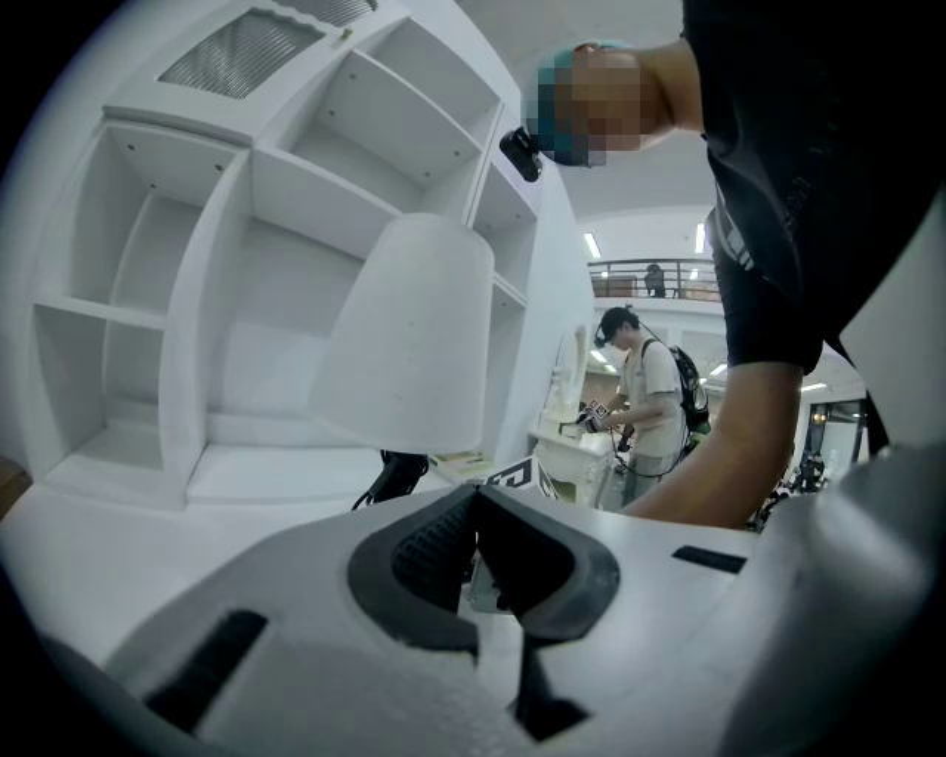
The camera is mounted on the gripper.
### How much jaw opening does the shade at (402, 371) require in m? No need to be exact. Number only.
0.11

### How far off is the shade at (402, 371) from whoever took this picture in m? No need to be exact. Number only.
0.14

